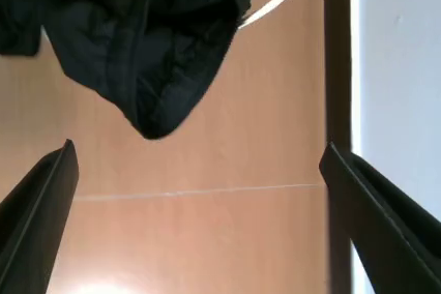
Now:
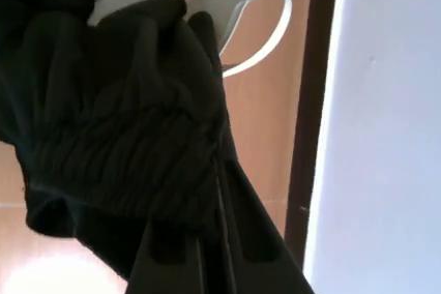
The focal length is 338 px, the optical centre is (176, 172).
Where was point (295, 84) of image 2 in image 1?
[321, 60]
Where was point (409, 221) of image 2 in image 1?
out of view
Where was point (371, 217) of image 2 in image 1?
[424, 179]
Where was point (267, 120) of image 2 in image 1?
[296, 99]
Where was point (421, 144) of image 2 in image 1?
out of view
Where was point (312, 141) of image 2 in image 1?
[346, 114]
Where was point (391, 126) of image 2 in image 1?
[433, 77]
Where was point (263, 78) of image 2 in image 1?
[287, 56]
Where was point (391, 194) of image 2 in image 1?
out of view
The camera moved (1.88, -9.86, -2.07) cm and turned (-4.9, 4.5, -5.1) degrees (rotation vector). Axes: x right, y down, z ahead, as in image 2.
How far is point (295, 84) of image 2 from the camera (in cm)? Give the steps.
In image 1: (321, 60)
Lens distortion: small
Corrected for the turn = (321, 60) rotated by (4.9, -4.5, 5.1) degrees = (305, 43)
Parallax in y = 43 − 84 = -41 px
Pixels from centre = 43 − 172 = -129 px
Depth = (focal length × move down − pixels from centre × move ahead) ÷ parallax = (338 × (-9.86) − (-129) × (-2.07)) ÷ (-41) = (-3332.68 − 267.03) ÷ (-41) = -3599.71 ÷ (-41) = 87.8 cm
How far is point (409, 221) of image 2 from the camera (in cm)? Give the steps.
In image 1: out of view, so can't triangulate
Estimated depth ≈ 63.0 cm
